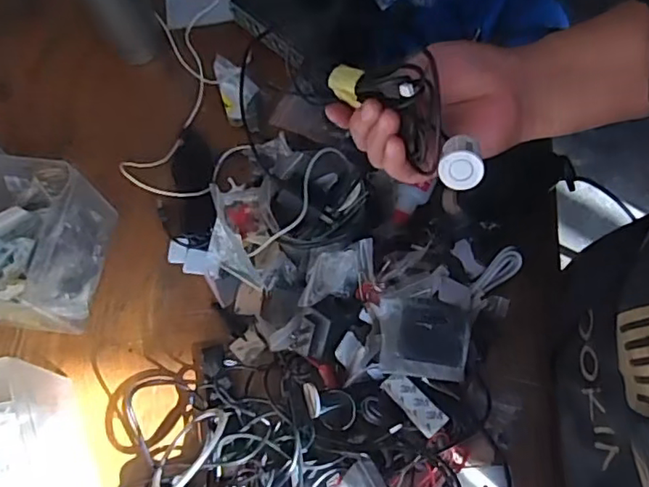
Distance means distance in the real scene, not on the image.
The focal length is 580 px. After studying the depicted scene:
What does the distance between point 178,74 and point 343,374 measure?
39.8 cm

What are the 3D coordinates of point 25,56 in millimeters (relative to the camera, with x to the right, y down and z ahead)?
(-335, -207, 751)

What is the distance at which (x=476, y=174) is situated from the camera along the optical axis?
12.49 inches

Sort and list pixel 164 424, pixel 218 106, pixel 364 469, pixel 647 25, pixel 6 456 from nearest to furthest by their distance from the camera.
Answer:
pixel 647 25 < pixel 364 469 < pixel 6 456 < pixel 164 424 < pixel 218 106

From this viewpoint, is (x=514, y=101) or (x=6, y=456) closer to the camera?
(x=514, y=101)

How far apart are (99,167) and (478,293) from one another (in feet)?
1.460

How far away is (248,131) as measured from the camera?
2.159 ft

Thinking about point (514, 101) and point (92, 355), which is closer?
point (514, 101)

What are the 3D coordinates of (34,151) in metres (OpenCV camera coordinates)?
(-0.309, -0.093, 0.696)

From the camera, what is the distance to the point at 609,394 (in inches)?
13.02

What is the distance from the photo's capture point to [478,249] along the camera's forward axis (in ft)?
1.816

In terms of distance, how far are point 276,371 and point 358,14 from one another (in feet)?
1.235

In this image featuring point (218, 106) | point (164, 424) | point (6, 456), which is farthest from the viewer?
point (218, 106)

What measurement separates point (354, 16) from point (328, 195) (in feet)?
0.642

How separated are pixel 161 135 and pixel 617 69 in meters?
0.510

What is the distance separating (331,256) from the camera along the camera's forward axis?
50.8cm

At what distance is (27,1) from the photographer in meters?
0.762

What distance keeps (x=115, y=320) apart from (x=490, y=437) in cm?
37.7

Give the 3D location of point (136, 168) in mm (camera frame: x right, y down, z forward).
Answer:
(-185, -71, 634)

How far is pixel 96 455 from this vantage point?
53.2 cm

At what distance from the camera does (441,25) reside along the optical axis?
24.22 inches

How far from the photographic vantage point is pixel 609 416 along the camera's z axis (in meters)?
0.333
